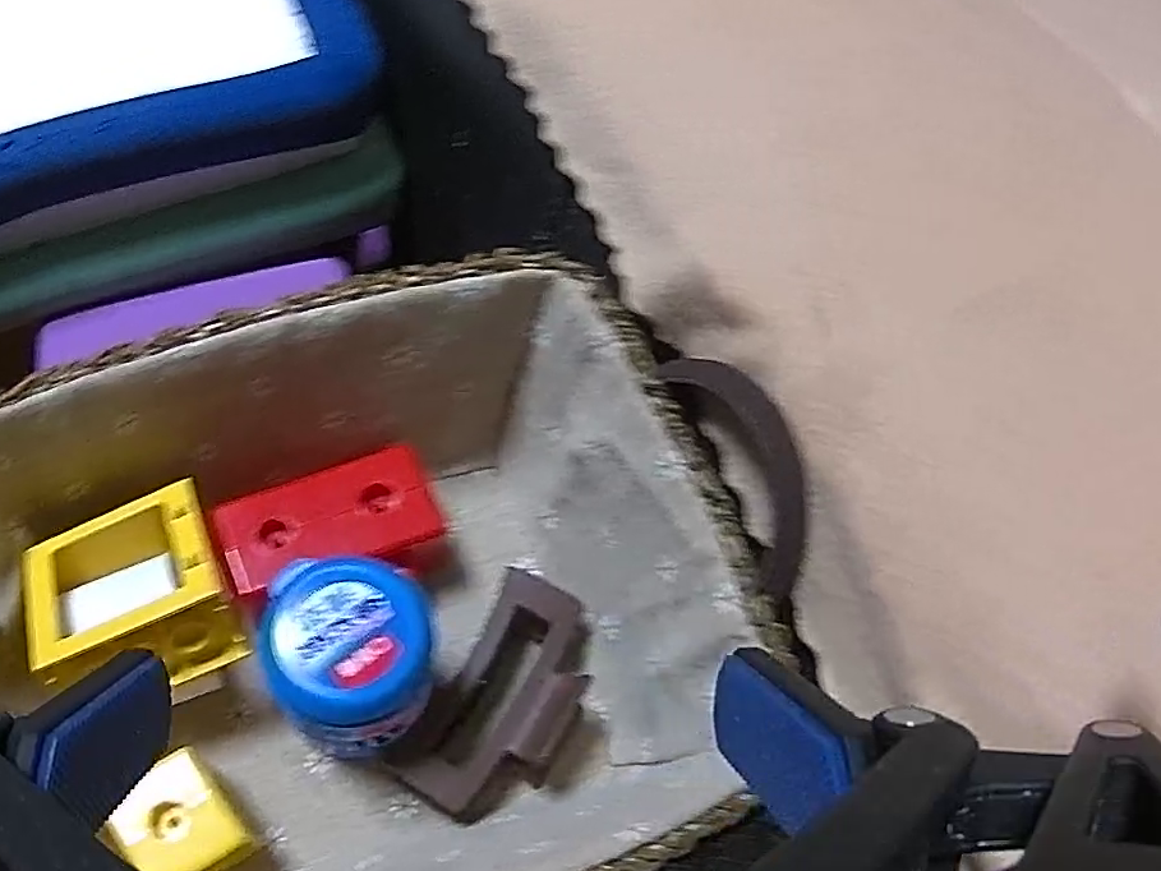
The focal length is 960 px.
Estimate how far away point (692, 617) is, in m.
0.274
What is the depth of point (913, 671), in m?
0.232
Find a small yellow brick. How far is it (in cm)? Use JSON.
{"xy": [180, 835], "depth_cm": 26.8}
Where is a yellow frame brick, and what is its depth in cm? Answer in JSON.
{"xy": [123, 586], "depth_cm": 29.2}
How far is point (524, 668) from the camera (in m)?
0.318
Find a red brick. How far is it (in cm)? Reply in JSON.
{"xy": [333, 516], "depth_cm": 31.5}
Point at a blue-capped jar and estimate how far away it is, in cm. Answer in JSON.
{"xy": [346, 650], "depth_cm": 25.3}
